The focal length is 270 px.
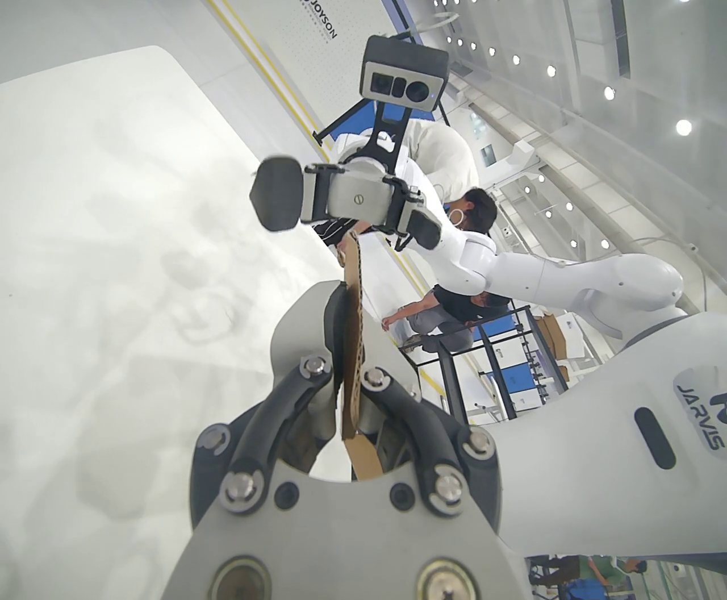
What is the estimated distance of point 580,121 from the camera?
3912 millimetres

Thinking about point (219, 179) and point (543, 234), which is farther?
point (543, 234)

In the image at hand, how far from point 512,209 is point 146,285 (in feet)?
20.285

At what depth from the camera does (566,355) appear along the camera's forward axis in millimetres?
1676

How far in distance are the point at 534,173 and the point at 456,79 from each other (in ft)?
8.103

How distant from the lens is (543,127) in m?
4.663

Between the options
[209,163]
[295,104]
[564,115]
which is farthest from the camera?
[564,115]

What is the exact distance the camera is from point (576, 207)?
14.365ft

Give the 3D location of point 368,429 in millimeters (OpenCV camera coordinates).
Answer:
(7, 41, 89)

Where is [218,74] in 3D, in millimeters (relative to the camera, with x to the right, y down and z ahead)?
(-824, -1469, 1649)

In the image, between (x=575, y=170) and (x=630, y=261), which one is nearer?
(x=630, y=261)

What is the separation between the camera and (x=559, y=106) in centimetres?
420.7

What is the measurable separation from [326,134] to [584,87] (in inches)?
159.68

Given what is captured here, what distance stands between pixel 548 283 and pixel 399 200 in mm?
406

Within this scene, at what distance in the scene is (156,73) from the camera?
368mm

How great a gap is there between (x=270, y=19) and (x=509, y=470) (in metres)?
3.193

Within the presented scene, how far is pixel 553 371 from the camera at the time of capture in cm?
160.7

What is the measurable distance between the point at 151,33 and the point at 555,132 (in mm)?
5866

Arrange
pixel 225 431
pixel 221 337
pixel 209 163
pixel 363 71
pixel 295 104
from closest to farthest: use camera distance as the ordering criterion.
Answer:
1. pixel 225 431
2. pixel 363 71
3. pixel 221 337
4. pixel 209 163
5. pixel 295 104

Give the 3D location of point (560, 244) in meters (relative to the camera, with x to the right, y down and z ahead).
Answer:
(3.727, -1.060, 4.616)

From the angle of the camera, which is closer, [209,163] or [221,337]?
[221,337]

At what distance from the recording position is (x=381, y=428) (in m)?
0.084

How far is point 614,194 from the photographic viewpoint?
12.740ft
